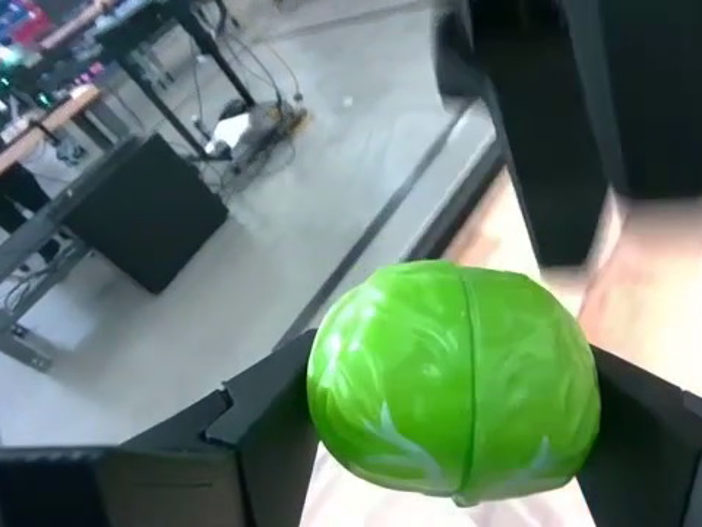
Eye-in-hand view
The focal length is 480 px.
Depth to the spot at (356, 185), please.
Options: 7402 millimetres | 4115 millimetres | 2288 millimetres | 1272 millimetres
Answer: 2288 millimetres
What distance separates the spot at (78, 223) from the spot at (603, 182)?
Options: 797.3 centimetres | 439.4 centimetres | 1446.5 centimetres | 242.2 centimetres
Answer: 242.2 centimetres
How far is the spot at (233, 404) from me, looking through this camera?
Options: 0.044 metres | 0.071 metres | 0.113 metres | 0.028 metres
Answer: 0.071 metres
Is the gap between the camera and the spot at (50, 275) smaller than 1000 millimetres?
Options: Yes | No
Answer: No
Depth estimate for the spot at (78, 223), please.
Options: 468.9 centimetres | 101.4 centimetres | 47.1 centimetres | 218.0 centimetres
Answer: 218.0 centimetres
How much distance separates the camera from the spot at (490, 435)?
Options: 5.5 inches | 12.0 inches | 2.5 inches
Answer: 2.5 inches
